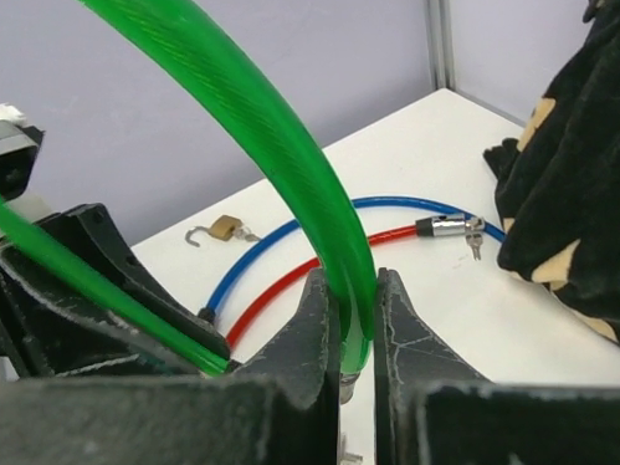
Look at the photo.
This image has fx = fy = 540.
From the camera, how far is the point at (91, 243)? 12.5 in
The point at (505, 24) is how far from the point at (562, 138)? 13.5 in
what's the real distance the point at (589, 377) to the point at (592, 35) 12.9 in
